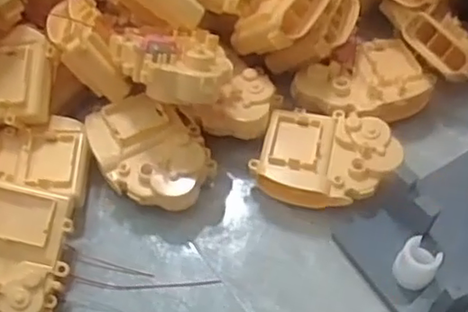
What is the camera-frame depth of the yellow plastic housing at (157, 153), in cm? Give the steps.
Edge pixels: (124, 98), (181, 211)
True size parallel to the image plane ≈ 9.2 cm
Size in the image = √((181 − 124)² + (211 − 98)²) = 127 px
Focal length ≈ 620 px
Distance from the camera = focal length × true size / size in the image = 620 × 9.2 / 127 = 44.9 cm
